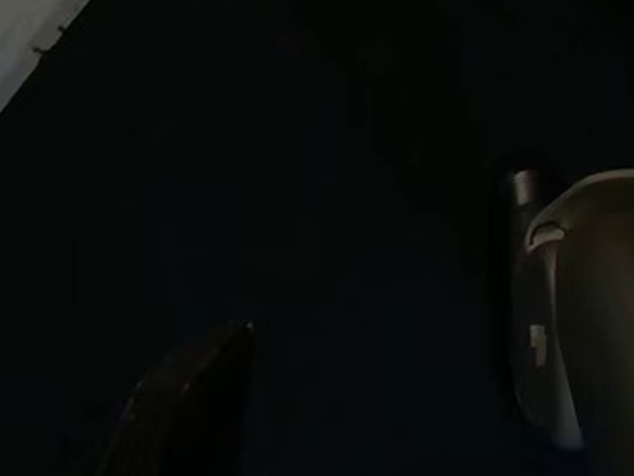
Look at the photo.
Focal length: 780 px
The spot at pixel (535, 103) has a depth from the camera of 57.0 cm.
The distance from the camera to the spot at pixel (383, 436) is 62.2 cm.
In this image, the depth of the spot at pixel (421, 396) is roughly 61.5 cm.
